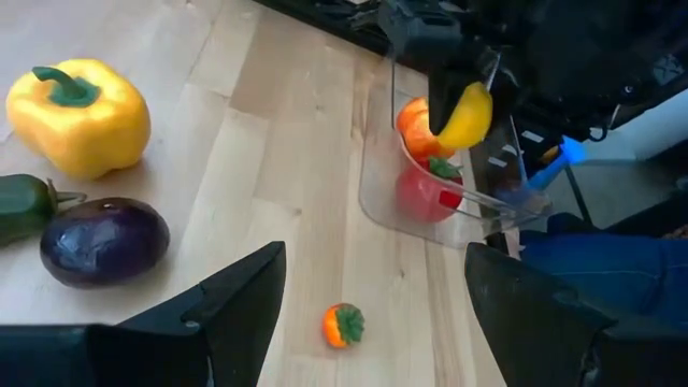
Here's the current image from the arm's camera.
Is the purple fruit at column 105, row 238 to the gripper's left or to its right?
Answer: left
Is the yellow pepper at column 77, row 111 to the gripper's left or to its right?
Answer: left
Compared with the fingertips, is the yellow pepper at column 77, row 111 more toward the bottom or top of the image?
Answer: top
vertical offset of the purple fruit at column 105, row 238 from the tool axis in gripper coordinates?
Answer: down by 3.9cm
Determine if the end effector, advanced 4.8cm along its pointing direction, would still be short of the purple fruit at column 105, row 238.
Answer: yes
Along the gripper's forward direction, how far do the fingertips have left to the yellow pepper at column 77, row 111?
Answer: about 12.9cm
